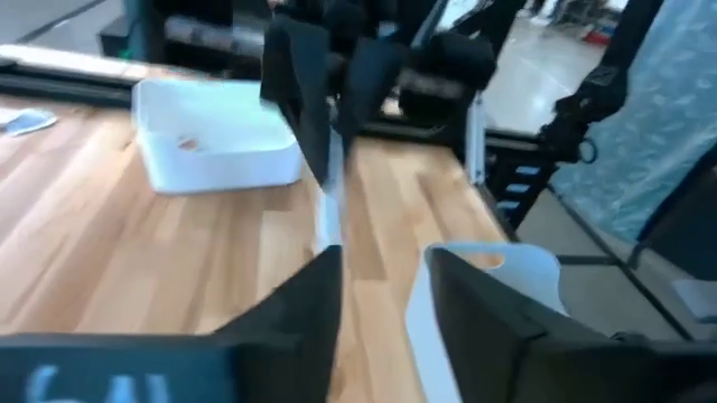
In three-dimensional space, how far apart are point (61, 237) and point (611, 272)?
~206.2 cm
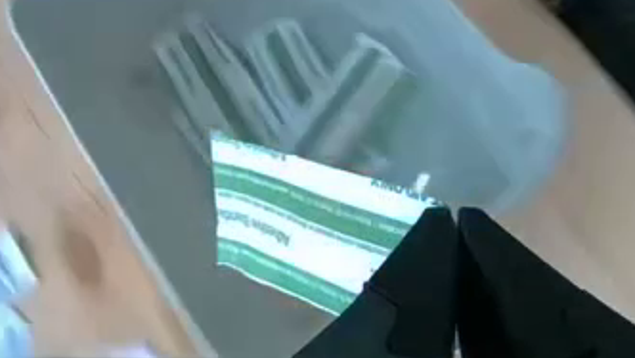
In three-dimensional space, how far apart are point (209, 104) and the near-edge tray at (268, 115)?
~3.2 cm
